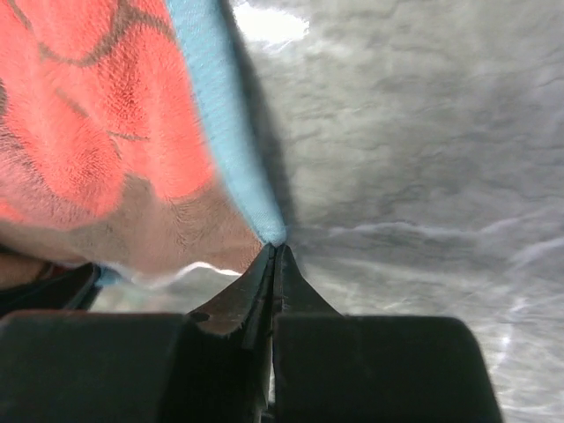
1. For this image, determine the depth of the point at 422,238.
It's roughly 0.122m from the lens.
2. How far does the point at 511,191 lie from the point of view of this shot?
0.097m from the camera.
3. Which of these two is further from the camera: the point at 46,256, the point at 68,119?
The point at 46,256 is deeper.
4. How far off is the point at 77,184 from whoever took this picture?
0.160m.
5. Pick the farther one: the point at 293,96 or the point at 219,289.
The point at 219,289 sits farther back.
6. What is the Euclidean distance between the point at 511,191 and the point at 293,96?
That's roughly 0.067m.
